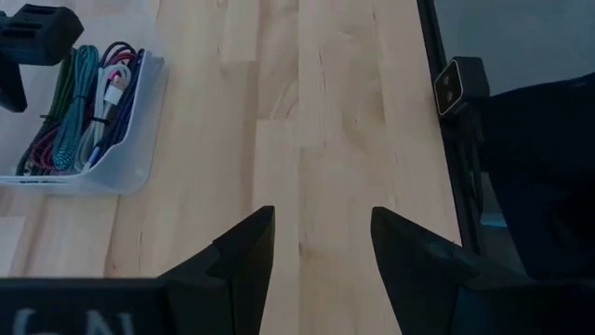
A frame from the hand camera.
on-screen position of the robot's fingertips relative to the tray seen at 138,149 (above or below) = below
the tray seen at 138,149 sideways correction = 7.3 inches to the left
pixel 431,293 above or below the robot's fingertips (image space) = below
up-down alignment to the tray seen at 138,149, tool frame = 1.3 inches down
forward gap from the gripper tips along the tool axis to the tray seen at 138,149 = 8.4 inches
